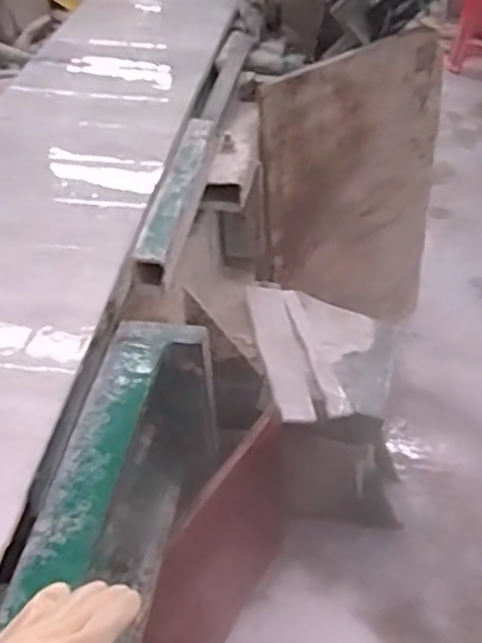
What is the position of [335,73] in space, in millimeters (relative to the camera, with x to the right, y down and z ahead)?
(174, -441, 1321)

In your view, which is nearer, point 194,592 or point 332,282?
point 194,592

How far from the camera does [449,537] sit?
141.3cm

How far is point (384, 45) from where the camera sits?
139.2 centimetres

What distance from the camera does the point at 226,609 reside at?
3.960ft

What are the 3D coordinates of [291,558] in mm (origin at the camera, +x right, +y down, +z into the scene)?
(104, 472, 1425)

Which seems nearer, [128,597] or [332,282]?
[128,597]

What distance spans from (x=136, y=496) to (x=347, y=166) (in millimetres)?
875

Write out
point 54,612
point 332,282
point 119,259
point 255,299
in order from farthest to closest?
point 332,282, point 255,299, point 119,259, point 54,612

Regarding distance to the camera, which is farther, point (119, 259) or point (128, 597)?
point (119, 259)

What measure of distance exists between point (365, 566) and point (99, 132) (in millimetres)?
933

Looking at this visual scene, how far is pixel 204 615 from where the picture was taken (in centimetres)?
117.6

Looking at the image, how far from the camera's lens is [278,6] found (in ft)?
5.03

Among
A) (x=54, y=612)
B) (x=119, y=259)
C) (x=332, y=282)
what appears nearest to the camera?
(x=54, y=612)

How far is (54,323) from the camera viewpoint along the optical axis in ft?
2.89

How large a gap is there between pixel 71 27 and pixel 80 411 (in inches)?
37.23

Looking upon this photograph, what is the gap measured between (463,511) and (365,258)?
602 mm

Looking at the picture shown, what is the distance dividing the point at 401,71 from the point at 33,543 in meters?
1.17

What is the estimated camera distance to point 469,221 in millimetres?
2272

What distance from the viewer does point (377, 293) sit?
1758 millimetres

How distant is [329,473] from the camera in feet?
4.12

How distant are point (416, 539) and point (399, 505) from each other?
0.08 m

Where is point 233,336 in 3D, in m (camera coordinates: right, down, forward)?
(-0.008, 0.029, 1.312)
